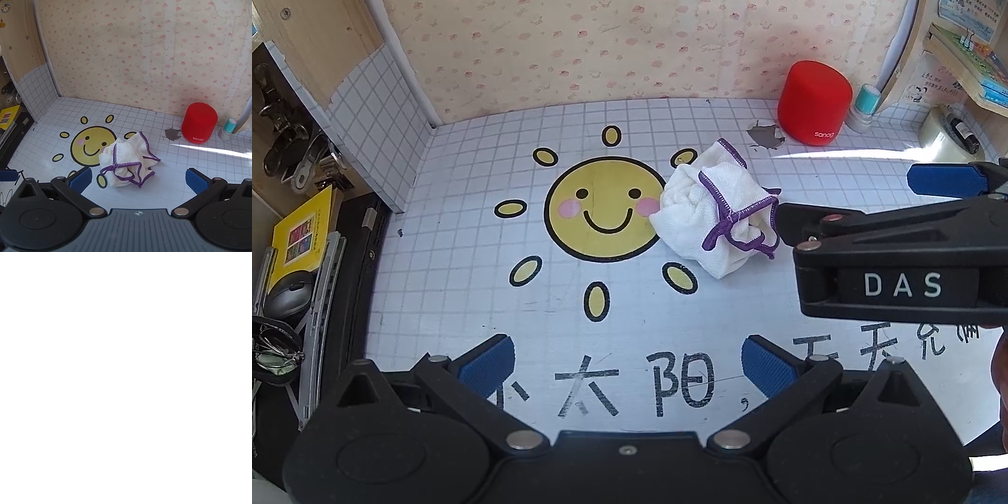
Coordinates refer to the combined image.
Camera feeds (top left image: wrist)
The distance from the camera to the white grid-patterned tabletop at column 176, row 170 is 280 millimetres.
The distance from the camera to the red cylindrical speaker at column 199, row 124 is 274 millimetres.
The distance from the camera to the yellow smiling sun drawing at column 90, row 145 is 339 millimetres.
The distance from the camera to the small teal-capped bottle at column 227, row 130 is 295 millimetres.
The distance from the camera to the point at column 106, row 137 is 353 millimetres.
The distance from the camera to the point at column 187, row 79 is 291 millimetres.
